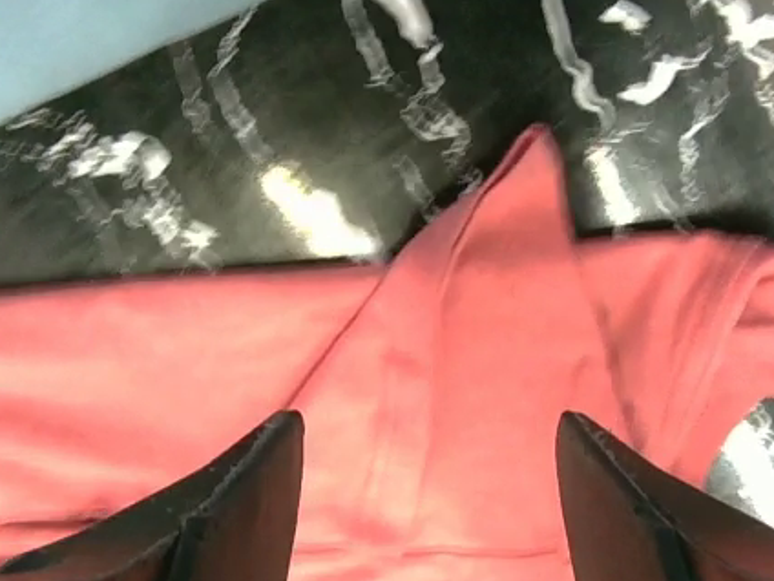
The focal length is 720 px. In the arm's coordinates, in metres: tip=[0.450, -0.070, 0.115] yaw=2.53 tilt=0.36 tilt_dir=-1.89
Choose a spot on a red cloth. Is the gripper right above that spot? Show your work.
Red cloth: pixel (13, 417)
Going straight down, the gripper lands at: (463, 242)
Error right in the picture ≈ -0.183 m
Error up in the picture ≈ -0.082 m
Picture right, in the arm's axes = (cos(yaw), sin(yaw)) = (cos(2.53), sin(2.53)) = (-0.819, 0.574)
Picture up, in the arm's axes = (-sin(yaw), cos(yaw)) = (-0.574, -0.819)
Move = error right · picture right + error up · picture up = -0.183 · (-0.819, 0.574) + (-0.082) · (-0.574, -0.819) = (0.197, -0.038) m
New position = tip + move = (0.450, -0.070) + (0.197, -0.038) = (0.647, -0.108) m
Length of the move = √(0.197² + (-0.038)²) = 0.201 m
Lined up (within 0.02 m)? 0.201 ≥ 0.02, so no
